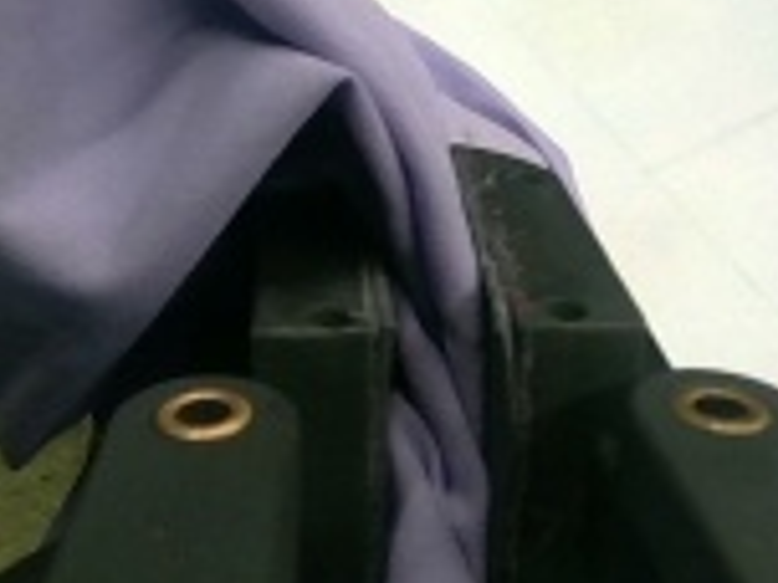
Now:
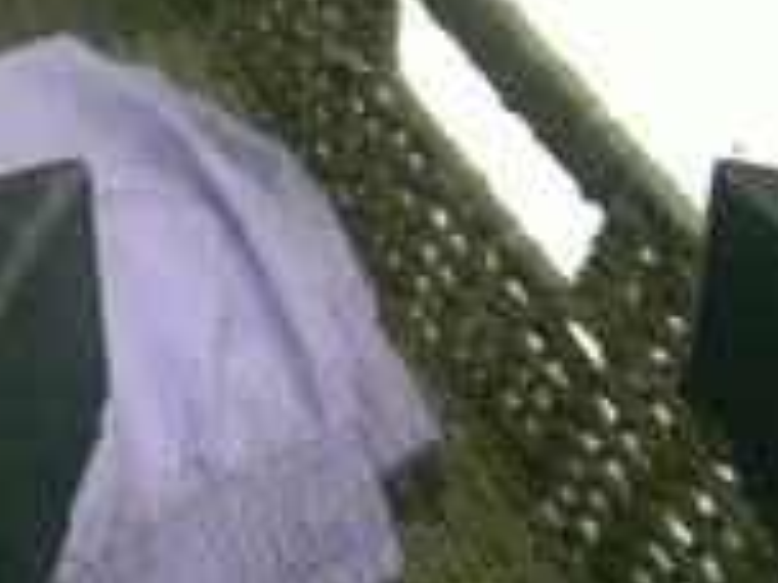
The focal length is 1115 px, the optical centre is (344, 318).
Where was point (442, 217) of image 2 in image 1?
hidden
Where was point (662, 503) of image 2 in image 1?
out of view
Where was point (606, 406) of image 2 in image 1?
out of view
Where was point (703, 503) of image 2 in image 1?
out of view
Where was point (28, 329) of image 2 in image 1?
on the gripper
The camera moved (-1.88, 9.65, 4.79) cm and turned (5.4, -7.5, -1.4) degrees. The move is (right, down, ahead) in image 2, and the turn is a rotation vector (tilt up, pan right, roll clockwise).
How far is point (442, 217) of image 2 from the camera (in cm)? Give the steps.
In image 1: hidden, so can't triangulate
Depth ~ 28.0 cm
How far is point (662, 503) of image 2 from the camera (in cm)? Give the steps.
In image 1: out of view, so can't triangulate
Depth ~ 23.3 cm
